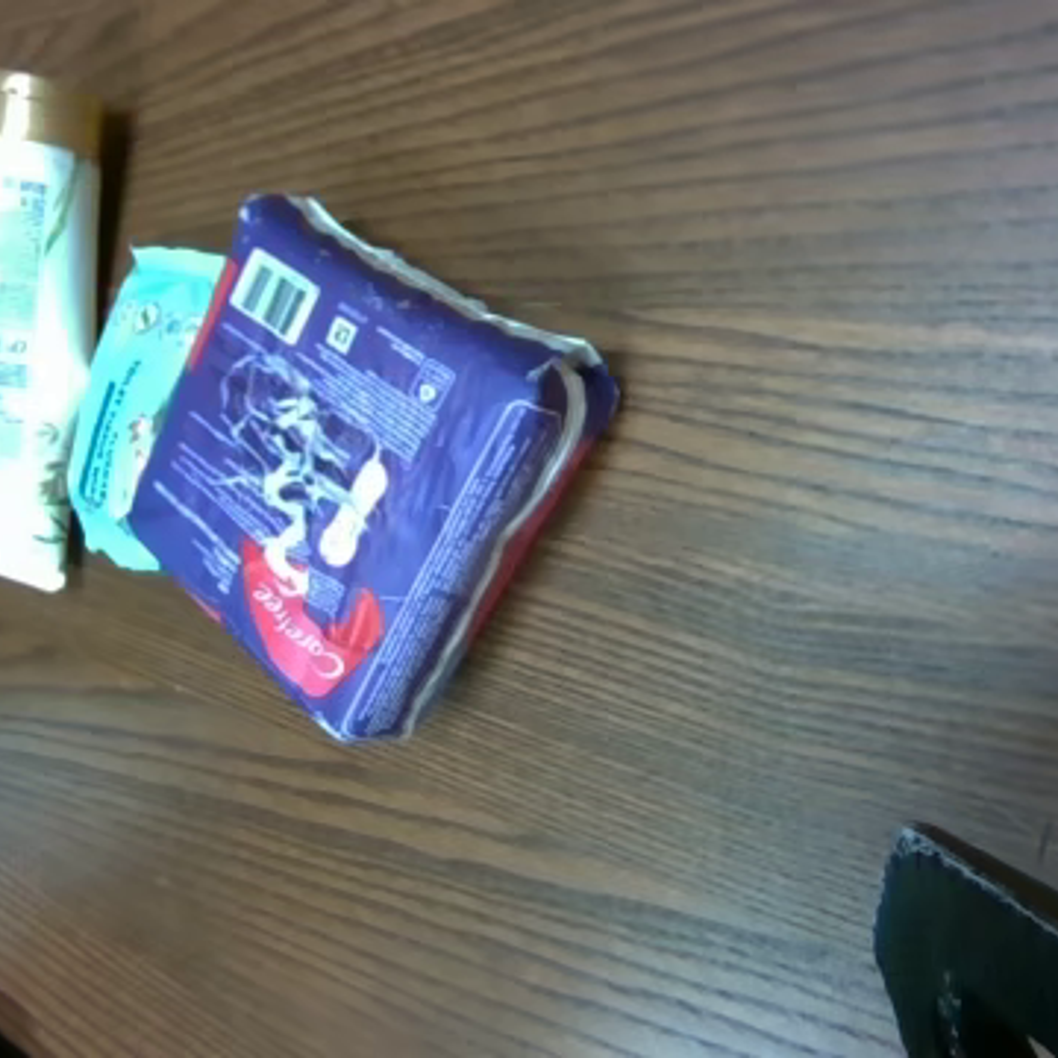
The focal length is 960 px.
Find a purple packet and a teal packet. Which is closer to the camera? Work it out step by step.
Purple packet: pixel (383, 424), depth ≈ 26.2 cm
Teal packet: pixel (163, 304), depth ≈ 36.1 cm
Depths: 26.2 < 36.1
Closer: purple packet
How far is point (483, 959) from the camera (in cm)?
31.2
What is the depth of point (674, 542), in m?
0.27
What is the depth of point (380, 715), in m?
0.27
